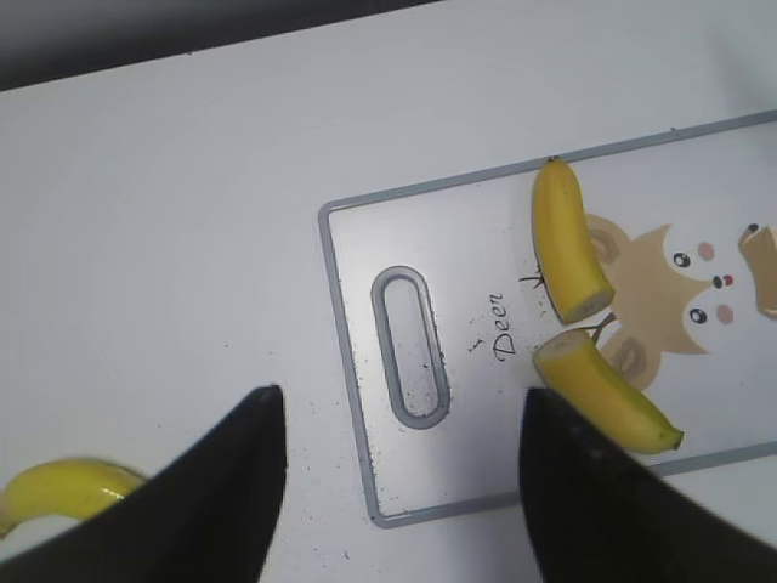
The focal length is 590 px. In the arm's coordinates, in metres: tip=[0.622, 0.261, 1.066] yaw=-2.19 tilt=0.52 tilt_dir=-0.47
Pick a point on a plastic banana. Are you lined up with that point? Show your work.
Plastic banana: pixel (571, 363)
Going straight down, the gripper lands at: (429, 387)
Gap right in the image ≈ 0.085 m
Gap up in the image ≈ 0.017 m
Image right, in the arm's axes = (cos(yaw), sin(yaw)) = (cos(-2.19), sin(-2.19)) = (-0.580, -0.814)
Image up, in the arm's axes = (-sin(yaw), cos(yaw)) = (0.814, -0.580)
Move = gap right × image right + gap up × image up = 0.085 × (-0.580, -0.814) + 0.017 × (0.814, -0.580) = (-0.035, -0.079) m
New position = tip + move = (0.622, 0.261) + (-0.035, -0.079) = (0.587, 0.182) m
Length of the move = √((-0.035)² + (-0.079)²) = 0.086 m
Lined up (within 0.02 m)? 0.086 ≥ 0.02, so no
